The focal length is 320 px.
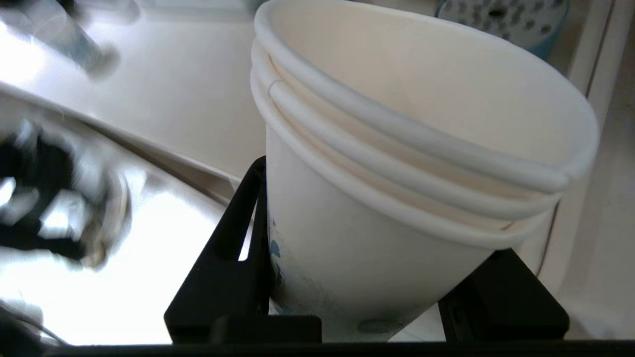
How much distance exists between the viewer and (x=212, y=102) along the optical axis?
0.505 m

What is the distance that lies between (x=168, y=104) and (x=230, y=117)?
0.139m

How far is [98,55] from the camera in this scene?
61.5cm

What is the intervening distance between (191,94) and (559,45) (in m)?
0.500

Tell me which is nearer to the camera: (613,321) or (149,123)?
(613,321)

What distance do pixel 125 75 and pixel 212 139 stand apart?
308 millimetres

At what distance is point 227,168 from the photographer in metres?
0.435

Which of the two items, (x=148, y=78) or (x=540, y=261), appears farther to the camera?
(x=148, y=78)

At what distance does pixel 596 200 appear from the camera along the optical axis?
0.914ft

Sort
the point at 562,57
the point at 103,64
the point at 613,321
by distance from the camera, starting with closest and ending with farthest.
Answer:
the point at 613,321, the point at 562,57, the point at 103,64

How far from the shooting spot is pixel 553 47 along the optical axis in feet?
1.135

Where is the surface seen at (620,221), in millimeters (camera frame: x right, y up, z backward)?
(249, -36, -268)

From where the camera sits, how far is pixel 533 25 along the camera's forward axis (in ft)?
1.043

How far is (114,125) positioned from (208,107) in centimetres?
19.7

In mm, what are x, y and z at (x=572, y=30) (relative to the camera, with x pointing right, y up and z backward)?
(264, 153, -338)

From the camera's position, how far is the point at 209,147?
46.4cm

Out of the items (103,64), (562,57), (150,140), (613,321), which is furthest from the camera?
(103,64)

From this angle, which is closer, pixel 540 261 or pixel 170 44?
pixel 540 261

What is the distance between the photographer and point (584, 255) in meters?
0.266

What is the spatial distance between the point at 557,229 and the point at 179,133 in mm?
484

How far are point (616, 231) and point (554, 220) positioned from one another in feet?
0.189

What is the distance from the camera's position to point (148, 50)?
641mm

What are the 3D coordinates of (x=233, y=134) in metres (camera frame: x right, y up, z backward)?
(-0.120, 0.062, -0.459)
